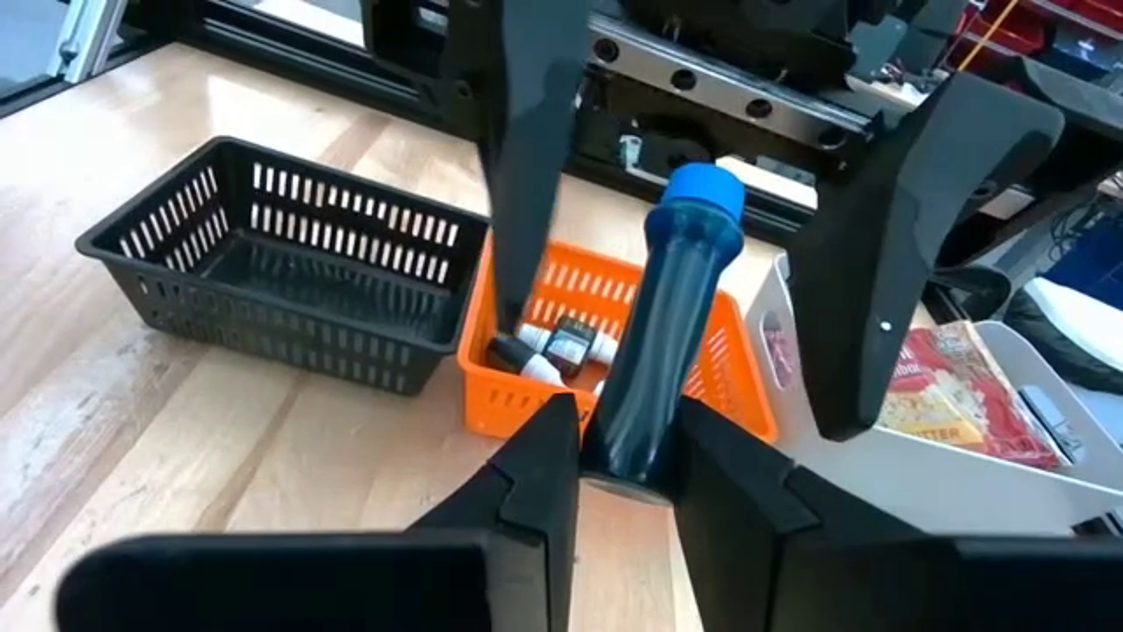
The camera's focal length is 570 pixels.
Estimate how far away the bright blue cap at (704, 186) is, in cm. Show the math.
Physical size ≈ 1.5 cm
Edge pixels: (670, 179), (744, 196)
Size in the image = √((744 − 670)² + (196 − 179)²) = 76 px
Distance = focal length × physical size ÷ size in the image = 570 × 1.5 ÷ 76 = 11.2 cm
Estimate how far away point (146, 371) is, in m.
0.243
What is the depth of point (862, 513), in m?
0.062
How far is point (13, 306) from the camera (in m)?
0.245
